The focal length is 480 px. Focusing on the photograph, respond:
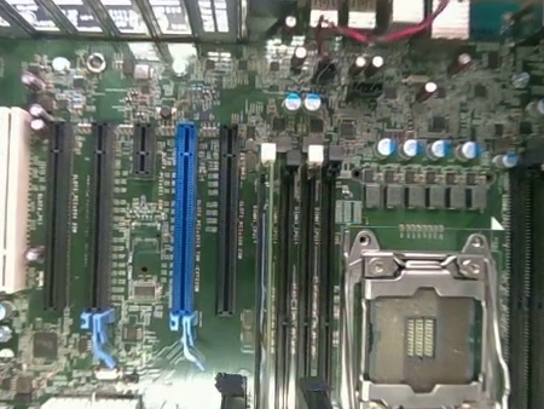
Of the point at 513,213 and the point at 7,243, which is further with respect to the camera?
the point at 513,213

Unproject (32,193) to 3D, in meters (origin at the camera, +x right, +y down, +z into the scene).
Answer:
(-0.119, -0.006, 0.229)

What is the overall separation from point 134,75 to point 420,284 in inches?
6.85

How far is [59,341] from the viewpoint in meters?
0.23

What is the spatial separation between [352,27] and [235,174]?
9.0 centimetres

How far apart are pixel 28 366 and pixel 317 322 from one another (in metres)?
0.14

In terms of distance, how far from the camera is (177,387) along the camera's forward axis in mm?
230

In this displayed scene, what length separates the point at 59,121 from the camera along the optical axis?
0.734ft

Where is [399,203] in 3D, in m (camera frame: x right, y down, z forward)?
(0.062, 0.000, 0.237)

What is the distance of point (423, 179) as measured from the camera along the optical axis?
0.24 meters

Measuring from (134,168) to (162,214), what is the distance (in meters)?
0.03

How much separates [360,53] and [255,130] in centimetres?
6.6

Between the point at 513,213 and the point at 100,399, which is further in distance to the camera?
the point at 513,213

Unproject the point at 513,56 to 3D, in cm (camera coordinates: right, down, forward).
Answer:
(12.4, -7.6, 25.1)

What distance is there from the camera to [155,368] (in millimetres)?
230

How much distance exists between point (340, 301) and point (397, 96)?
10.7 cm

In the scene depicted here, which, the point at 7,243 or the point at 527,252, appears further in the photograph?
the point at 527,252

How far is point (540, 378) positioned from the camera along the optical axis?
24.0cm

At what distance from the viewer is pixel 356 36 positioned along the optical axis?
23.6 centimetres

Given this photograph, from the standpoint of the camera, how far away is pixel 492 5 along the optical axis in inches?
9.23

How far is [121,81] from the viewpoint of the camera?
236 millimetres
